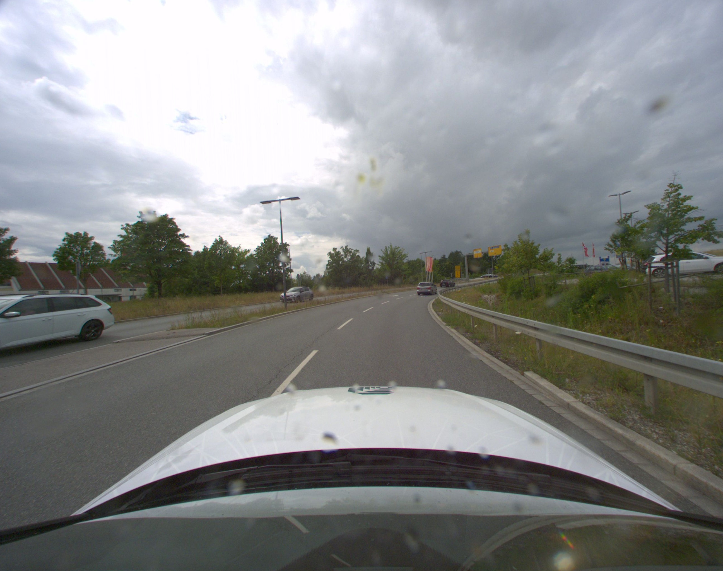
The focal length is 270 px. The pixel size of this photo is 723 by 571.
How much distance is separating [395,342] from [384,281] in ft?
171

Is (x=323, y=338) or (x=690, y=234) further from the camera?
(x=690, y=234)

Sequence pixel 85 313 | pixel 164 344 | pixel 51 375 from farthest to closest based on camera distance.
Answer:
pixel 85 313, pixel 164 344, pixel 51 375

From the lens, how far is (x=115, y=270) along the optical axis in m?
32.1

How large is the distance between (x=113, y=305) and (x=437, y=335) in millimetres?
10904

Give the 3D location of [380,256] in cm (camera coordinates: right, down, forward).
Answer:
(339, -646, 6392)

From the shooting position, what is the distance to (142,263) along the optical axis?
31212 mm

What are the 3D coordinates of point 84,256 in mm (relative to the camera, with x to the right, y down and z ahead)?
(-28356, -2693, 27191)

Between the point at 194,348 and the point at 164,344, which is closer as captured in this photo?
the point at 194,348

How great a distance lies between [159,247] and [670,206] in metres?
42.7

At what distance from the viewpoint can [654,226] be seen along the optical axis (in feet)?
30.8

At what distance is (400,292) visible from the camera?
38986mm

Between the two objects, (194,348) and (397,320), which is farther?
(397,320)

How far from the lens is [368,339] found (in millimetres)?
7613

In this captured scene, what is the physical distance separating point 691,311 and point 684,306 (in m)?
0.53

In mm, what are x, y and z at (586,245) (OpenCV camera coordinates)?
(49090, -8486, 60450)

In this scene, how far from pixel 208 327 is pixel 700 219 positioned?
56.8ft

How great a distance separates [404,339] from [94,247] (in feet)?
113

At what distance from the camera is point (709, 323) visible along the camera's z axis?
26.4 feet

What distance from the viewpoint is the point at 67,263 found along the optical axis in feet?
82.1

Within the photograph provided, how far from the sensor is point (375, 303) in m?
21.0

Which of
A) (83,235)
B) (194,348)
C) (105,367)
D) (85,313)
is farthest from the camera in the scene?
(83,235)

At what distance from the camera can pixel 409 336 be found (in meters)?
8.04
